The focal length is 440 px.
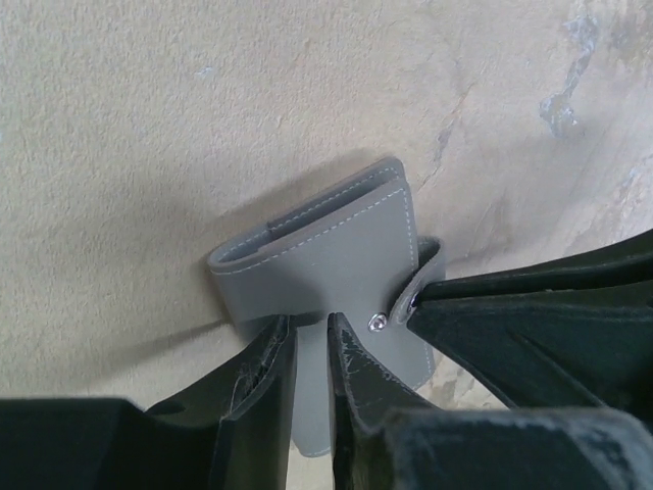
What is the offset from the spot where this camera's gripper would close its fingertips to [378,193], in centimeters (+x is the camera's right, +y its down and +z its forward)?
(2.3, -4.4, 0.1)

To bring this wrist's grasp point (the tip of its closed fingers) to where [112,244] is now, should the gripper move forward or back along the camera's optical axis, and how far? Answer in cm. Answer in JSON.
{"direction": "back", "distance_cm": 2.4}

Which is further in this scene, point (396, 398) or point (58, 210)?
point (58, 210)

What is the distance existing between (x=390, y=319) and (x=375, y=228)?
0.132 ft

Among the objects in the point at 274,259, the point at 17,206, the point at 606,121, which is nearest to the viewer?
the point at 17,206

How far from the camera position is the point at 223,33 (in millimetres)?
121

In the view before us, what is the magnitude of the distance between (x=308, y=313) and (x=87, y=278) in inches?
2.69

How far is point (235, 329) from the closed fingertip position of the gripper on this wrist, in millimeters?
29

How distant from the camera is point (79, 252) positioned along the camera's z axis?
120 millimetres

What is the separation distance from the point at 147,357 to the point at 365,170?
0.098 metres

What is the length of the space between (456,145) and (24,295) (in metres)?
0.163

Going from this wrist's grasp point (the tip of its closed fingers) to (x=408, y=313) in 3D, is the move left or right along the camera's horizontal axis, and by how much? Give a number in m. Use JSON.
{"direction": "right", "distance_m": 0.038}

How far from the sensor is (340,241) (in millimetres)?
144

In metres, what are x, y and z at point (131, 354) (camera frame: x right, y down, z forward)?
(-0.061, 0.034, 0.138)

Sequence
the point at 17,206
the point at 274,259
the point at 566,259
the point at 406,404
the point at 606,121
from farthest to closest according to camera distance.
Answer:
the point at 606,121 > the point at 566,259 > the point at 274,259 > the point at 17,206 > the point at 406,404

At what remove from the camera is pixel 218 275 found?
135mm

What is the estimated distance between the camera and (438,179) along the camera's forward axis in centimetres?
18.7

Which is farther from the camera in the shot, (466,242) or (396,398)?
(466,242)

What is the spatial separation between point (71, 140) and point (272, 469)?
92mm

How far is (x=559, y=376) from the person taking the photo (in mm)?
143

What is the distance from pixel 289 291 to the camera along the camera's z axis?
14.3 centimetres

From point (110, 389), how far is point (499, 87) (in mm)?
191

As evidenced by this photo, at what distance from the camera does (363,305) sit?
6.35 inches

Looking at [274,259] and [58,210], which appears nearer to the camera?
[58,210]

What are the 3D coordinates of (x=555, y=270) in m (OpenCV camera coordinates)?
(0.082, 0.009, 0.154)

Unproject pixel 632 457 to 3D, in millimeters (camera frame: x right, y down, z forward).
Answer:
(21, 15, 30)

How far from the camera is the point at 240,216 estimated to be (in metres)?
0.143
